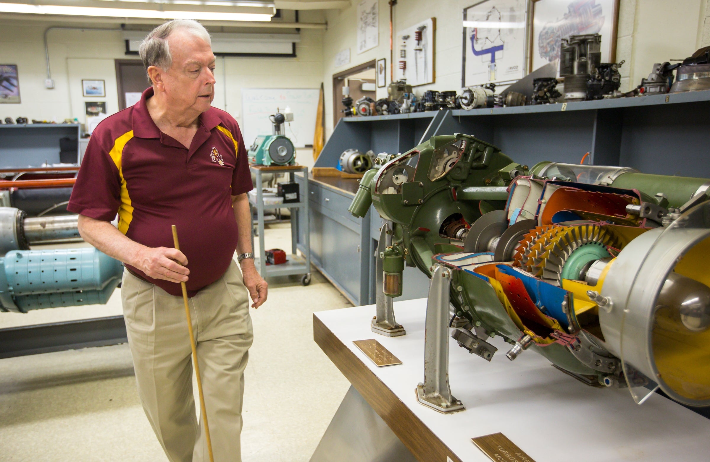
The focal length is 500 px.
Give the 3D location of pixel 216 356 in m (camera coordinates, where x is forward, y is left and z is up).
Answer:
(1.39, 0.39, -0.35)

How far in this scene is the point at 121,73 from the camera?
6926 mm

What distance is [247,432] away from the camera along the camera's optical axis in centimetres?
212

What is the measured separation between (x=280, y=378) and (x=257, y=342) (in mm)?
499

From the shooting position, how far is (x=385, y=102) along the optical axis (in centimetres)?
375

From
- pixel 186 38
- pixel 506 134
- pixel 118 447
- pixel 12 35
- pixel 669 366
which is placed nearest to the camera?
pixel 669 366

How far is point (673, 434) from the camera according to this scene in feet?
3.21

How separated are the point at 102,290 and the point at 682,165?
2.53 m

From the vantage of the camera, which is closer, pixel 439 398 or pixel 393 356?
pixel 439 398

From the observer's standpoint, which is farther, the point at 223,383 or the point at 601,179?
the point at 223,383

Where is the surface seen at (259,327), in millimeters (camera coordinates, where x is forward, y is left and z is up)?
(3242, 617, -628)

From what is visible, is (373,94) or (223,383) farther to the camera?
(373,94)

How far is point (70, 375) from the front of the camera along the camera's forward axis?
262 centimetres

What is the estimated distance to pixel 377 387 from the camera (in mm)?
1173

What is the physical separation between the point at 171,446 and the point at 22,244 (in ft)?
5.01

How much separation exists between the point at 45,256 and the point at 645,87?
2517 millimetres

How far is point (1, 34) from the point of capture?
21.3ft

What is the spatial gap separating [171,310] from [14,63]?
701cm

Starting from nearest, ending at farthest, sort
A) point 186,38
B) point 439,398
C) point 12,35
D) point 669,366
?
point 669,366 < point 439,398 < point 186,38 < point 12,35

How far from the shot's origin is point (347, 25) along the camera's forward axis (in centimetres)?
595

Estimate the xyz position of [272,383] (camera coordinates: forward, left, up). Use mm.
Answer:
(2531, 420, -773)

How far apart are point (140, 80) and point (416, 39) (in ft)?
15.3

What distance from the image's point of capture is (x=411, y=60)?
13.8 ft
